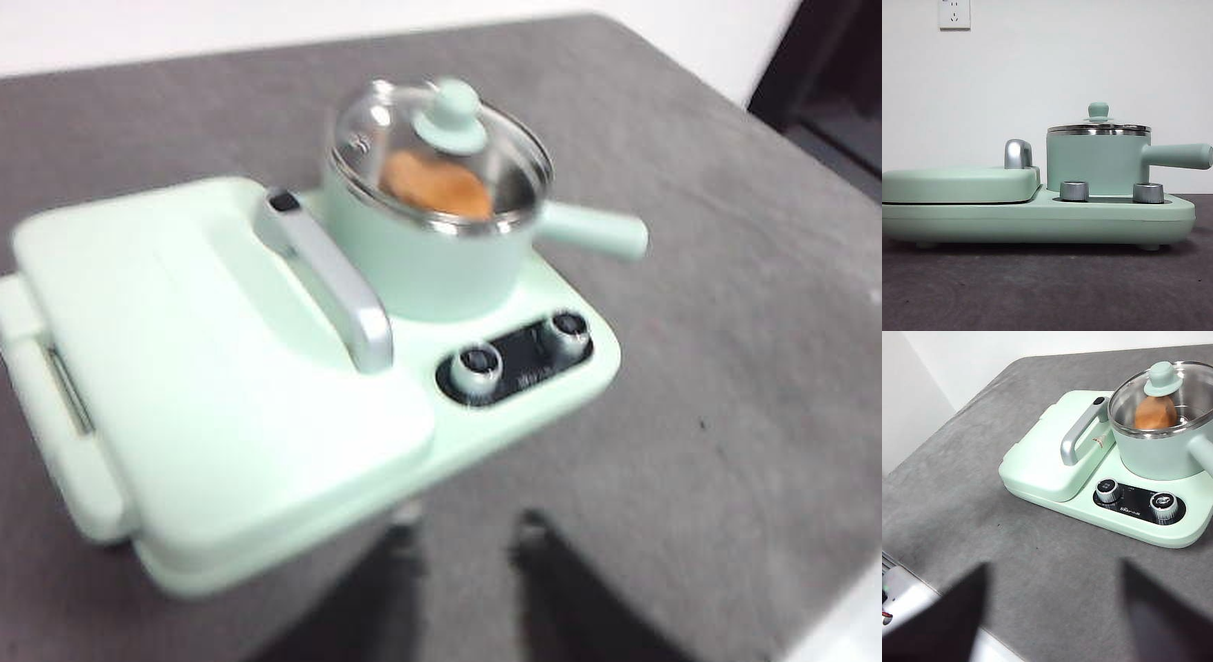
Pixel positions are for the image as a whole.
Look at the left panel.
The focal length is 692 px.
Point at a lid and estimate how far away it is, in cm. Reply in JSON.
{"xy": [455, 110], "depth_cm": 44.1}
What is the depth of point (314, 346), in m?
0.410
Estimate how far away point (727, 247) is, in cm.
74.8
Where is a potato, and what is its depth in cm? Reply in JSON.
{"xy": [436, 184], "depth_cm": 46.0}
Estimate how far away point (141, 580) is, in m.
0.390
